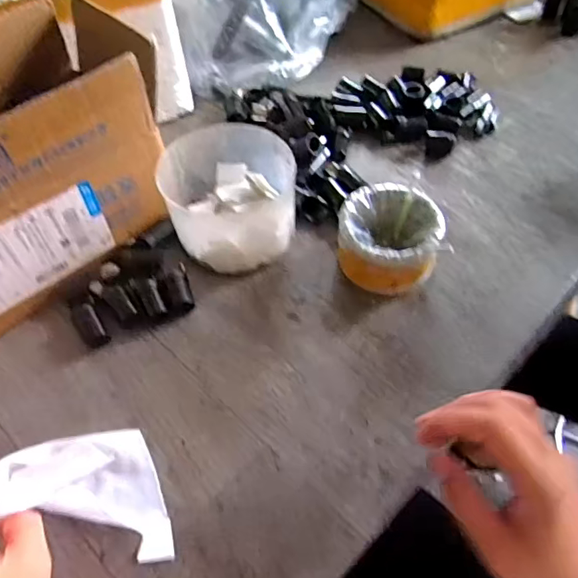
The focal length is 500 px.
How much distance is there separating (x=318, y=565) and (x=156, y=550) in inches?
4.16

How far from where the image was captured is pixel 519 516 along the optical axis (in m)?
0.250

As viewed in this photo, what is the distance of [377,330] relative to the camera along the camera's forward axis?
41.1 cm

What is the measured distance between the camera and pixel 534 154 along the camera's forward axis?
1.740 feet

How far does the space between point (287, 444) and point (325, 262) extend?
17.3cm

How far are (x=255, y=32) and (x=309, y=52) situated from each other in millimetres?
81

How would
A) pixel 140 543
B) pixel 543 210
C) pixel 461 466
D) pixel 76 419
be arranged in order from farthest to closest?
pixel 543 210, pixel 76 419, pixel 140 543, pixel 461 466

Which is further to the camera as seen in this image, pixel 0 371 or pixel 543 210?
pixel 543 210

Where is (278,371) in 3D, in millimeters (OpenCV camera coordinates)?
(-8, 66, 395)

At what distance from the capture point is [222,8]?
1.824ft

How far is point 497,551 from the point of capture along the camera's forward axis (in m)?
0.256

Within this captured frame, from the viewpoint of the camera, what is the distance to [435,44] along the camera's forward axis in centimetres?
66.0

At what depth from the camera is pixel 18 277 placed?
407 millimetres

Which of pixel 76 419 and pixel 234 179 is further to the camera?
pixel 234 179

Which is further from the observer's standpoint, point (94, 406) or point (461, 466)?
point (94, 406)

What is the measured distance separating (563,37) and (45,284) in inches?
27.89

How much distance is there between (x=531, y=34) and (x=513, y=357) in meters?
0.508

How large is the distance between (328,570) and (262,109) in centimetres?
44.1

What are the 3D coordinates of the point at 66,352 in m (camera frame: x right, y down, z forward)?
(-0.181, 0.052, 0.413)

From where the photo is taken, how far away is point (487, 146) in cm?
54.0

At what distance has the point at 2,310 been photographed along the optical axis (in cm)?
41.1

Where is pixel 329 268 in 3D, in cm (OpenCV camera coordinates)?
(3.7, -1.8, 45.4)

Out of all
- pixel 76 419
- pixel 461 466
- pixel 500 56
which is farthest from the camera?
pixel 500 56
